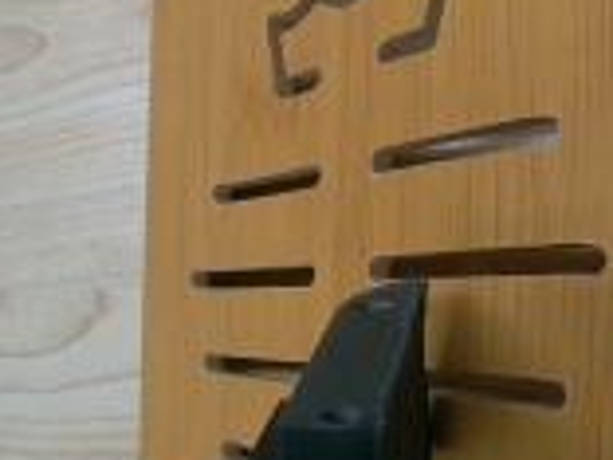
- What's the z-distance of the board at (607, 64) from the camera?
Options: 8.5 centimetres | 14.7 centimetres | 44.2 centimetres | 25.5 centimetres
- 8.5 centimetres
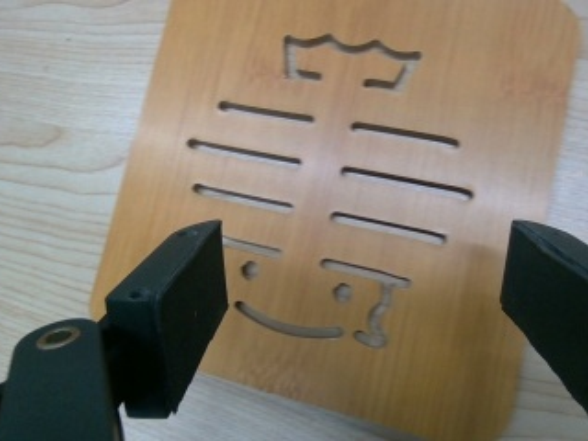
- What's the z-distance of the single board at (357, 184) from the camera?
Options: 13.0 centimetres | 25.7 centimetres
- 13.0 centimetres
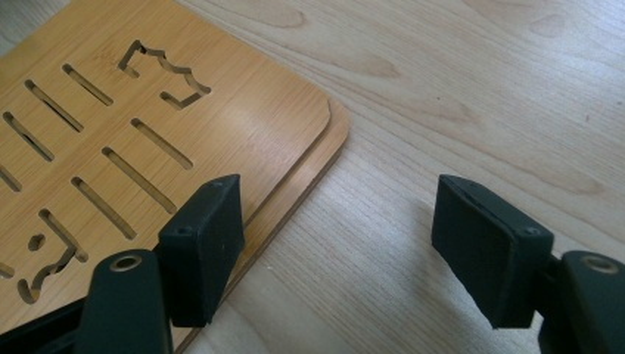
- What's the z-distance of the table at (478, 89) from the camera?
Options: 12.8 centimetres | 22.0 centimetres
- 12.8 centimetres
